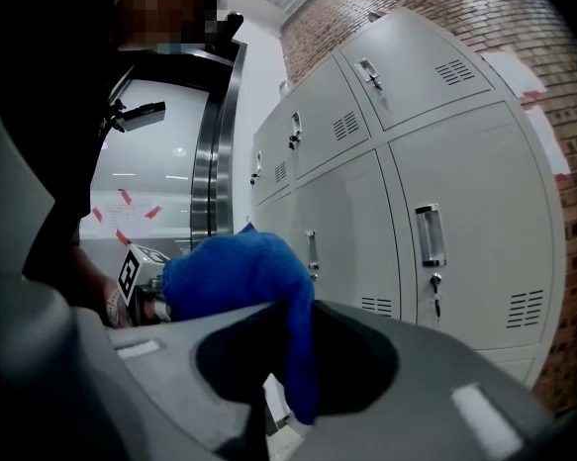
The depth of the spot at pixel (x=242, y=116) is 778 millimeters.
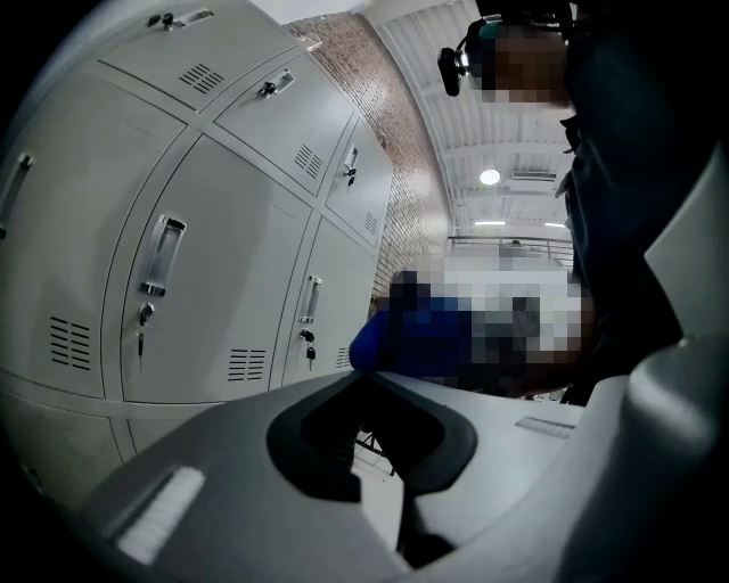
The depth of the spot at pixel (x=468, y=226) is 5079 millimeters.
